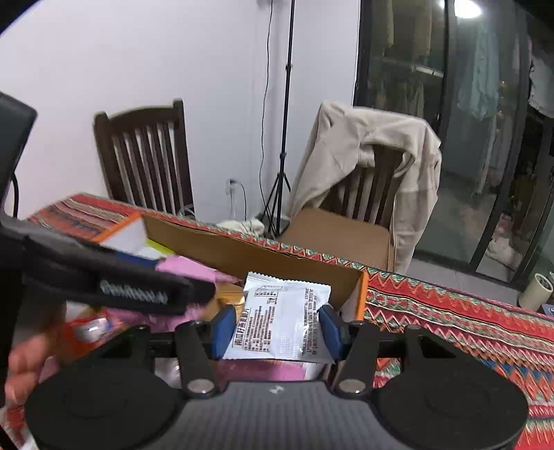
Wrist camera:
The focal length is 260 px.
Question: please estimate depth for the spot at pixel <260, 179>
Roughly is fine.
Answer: 165 cm.

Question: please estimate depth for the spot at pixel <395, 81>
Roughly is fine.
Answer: 127 cm.

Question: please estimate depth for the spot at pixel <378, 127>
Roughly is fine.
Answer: 81 cm.

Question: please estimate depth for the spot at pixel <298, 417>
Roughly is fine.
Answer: 5 cm.

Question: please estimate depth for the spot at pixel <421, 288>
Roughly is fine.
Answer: 34 cm.

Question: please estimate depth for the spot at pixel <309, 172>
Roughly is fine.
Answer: 96 cm.

